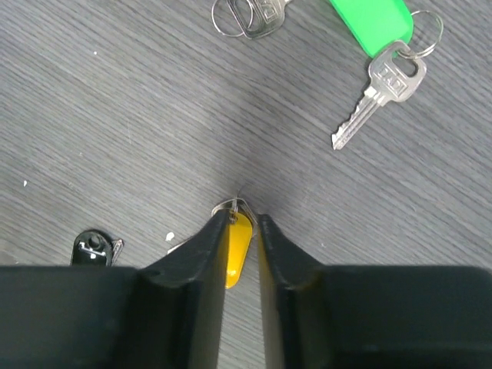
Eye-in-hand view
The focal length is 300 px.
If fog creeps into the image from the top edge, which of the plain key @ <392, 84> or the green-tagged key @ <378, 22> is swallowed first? the green-tagged key
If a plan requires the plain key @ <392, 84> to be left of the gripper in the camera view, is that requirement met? no
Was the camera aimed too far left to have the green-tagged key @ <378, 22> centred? yes
